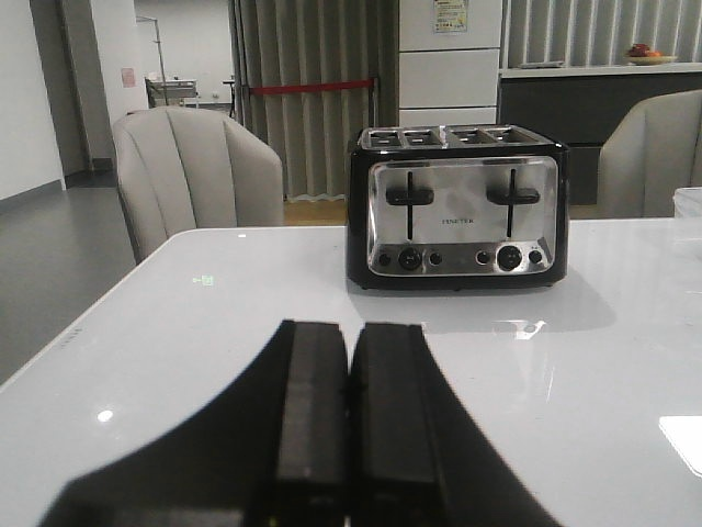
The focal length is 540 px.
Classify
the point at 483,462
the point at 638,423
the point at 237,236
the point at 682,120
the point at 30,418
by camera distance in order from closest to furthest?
1. the point at 483,462
2. the point at 638,423
3. the point at 30,418
4. the point at 237,236
5. the point at 682,120

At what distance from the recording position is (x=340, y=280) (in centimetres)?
69.3

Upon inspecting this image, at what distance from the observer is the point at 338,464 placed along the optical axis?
0.074 metres

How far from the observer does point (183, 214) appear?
62.54 inches

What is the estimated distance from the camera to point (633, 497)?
337 mm

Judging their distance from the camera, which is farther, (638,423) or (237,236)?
(237,236)

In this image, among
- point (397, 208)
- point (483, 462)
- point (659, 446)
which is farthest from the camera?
point (397, 208)

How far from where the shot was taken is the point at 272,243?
33.49 inches

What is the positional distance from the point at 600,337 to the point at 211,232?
63.0 centimetres

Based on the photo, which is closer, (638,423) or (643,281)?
(638,423)

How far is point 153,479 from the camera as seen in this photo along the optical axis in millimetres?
62

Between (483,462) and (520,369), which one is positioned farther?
(520,369)

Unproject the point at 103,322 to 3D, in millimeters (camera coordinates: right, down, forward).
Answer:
(-276, 92, 603)

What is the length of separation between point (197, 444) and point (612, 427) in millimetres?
408

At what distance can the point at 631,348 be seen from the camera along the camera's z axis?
0.508 metres

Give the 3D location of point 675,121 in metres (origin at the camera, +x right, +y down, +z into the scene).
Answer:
(1.029, -0.374, 1.726)

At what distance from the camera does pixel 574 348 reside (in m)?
0.512

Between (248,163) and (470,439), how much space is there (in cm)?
159.9

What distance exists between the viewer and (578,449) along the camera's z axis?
1.246 ft

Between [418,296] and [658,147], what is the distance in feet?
4.848

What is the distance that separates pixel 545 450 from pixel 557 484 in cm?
3.2

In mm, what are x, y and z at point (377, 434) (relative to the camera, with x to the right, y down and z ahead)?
(4, 28, 77)

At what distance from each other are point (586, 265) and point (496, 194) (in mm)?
204
